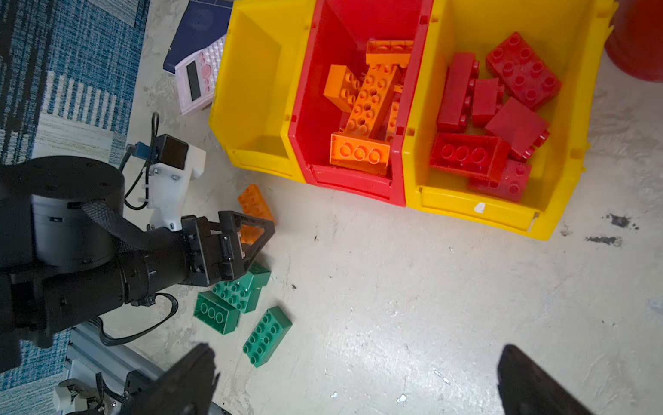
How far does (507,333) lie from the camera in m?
0.25

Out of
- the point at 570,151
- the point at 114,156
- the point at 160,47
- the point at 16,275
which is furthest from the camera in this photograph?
the point at 114,156

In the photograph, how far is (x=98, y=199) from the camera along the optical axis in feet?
0.69

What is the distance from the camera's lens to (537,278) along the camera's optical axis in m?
0.24

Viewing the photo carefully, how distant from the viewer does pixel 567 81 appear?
21.4cm

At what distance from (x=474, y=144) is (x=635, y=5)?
5.29 inches

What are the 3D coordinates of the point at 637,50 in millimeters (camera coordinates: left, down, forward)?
(-234, -112, 199)

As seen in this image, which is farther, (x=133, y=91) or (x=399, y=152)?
(x=133, y=91)

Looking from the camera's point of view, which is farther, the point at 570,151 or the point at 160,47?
the point at 160,47

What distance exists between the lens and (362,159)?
30.5cm

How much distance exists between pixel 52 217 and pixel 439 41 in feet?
0.98

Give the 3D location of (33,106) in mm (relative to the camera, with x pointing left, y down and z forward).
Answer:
(507, -162, 541)

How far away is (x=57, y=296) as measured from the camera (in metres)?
0.23

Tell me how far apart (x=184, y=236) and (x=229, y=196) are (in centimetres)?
14.2

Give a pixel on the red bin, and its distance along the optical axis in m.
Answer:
(332, 37), 0.304 m

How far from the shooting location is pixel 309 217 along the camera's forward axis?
0.37 meters

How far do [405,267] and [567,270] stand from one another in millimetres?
143

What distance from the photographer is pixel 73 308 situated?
235 mm
